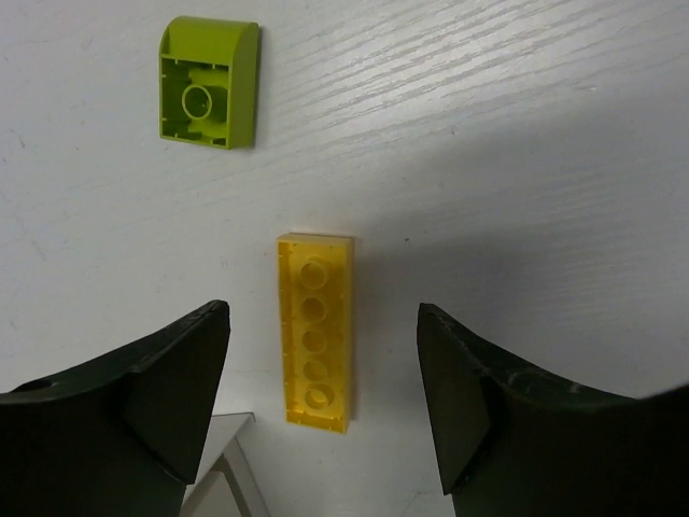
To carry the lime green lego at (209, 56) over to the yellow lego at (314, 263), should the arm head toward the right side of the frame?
yes
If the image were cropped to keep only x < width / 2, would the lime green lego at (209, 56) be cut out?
no
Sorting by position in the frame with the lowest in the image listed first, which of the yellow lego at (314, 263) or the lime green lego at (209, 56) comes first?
the yellow lego
